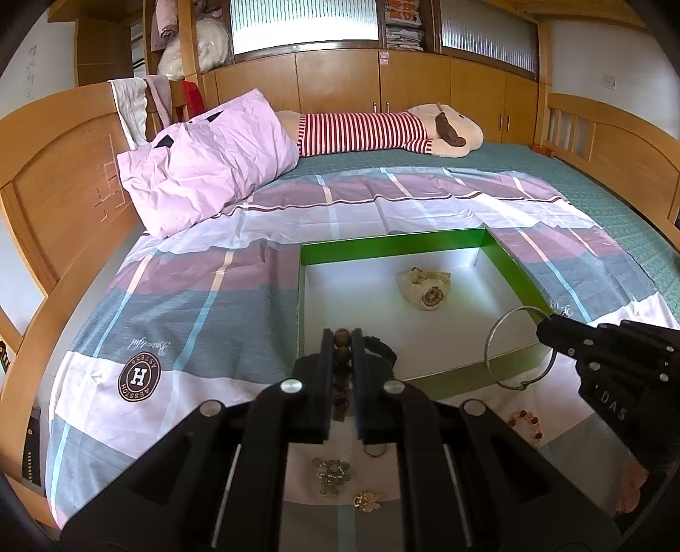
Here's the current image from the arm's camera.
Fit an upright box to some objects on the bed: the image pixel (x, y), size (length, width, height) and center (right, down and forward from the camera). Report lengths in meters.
- gold brooch: [434, 296]; [0.025, 0.012, 0.027]; [0.121, 0.032, 0.328] m

